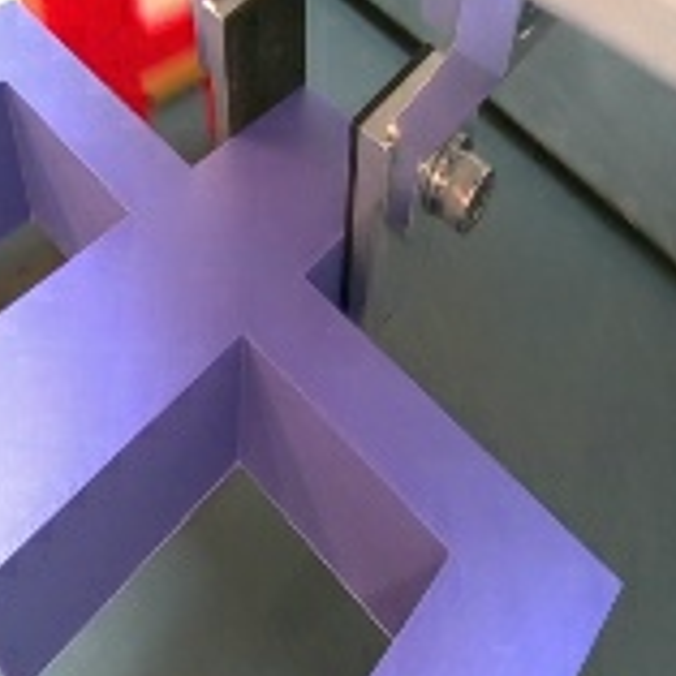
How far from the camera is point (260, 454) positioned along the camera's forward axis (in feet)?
0.42

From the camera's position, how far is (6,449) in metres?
0.10

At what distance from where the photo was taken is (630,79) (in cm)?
28.5

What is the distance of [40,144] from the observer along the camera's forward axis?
0.14 metres

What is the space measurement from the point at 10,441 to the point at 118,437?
0.053 feet

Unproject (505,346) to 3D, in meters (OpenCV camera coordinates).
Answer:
(0.061, 0.003, 0.252)

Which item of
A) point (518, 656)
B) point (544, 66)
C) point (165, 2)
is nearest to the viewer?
point (518, 656)

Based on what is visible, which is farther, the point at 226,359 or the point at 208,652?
the point at 208,652

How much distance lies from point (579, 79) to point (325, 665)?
8.43 inches

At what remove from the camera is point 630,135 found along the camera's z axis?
28.3cm

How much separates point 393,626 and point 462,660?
29 millimetres

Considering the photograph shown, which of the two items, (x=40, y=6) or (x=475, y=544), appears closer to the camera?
(x=475, y=544)

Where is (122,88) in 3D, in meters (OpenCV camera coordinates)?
(-0.072, -0.063, 0.222)

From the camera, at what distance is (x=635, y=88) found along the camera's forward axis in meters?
0.28

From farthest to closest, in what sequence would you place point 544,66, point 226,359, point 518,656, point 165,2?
point 544,66 → point 165,2 → point 226,359 → point 518,656

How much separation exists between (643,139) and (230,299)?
0.729ft

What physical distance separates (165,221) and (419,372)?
13.5cm

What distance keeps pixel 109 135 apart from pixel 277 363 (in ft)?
0.18

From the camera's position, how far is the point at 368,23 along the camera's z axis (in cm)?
35.9

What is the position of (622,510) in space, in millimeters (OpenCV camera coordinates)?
(90, 42, 221)

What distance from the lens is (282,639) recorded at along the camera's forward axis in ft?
0.62

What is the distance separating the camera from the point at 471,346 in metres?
0.25

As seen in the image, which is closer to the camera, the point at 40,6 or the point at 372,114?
the point at 372,114
